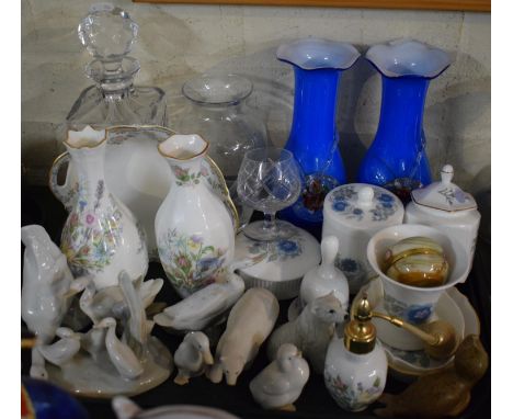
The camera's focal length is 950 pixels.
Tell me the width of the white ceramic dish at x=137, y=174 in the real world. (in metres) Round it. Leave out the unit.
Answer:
0.20
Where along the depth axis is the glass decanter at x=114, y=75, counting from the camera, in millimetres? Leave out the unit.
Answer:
1122
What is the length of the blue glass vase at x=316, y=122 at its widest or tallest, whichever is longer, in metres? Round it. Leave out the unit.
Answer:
0.23
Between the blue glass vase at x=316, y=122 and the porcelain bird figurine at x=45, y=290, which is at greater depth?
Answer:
blue glass vase
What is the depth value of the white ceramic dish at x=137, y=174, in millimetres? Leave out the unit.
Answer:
1099
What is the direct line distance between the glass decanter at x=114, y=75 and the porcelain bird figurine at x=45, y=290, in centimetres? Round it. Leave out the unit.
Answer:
29
